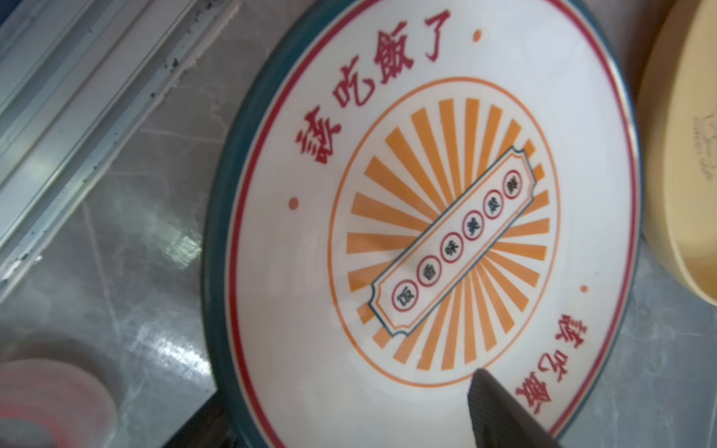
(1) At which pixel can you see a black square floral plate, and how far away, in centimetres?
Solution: not found
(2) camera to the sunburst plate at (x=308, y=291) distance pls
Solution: 10.4 centimeters
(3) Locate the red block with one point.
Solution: not in this picture
